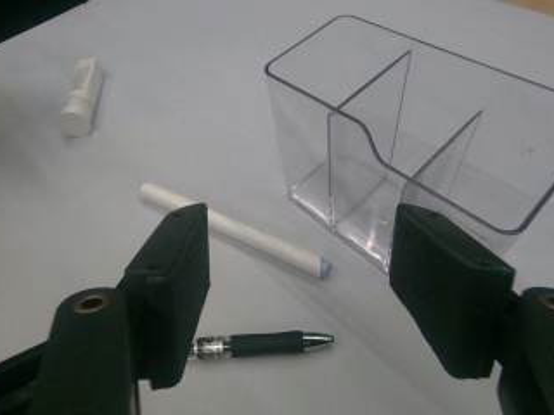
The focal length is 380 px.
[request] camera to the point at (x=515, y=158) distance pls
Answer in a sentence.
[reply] The camera is 18.0 cm from the point at (x=515, y=158).
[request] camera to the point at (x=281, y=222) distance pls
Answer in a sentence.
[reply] The camera is 25.0 cm from the point at (x=281, y=222).
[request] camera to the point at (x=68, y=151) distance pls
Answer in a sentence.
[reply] The camera is 31.5 cm from the point at (x=68, y=151).
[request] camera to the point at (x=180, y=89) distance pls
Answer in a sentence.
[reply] The camera is 34.7 cm from the point at (x=180, y=89).
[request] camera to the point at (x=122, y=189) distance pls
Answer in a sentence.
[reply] The camera is 28.3 cm from the point at (x=122, y=189).
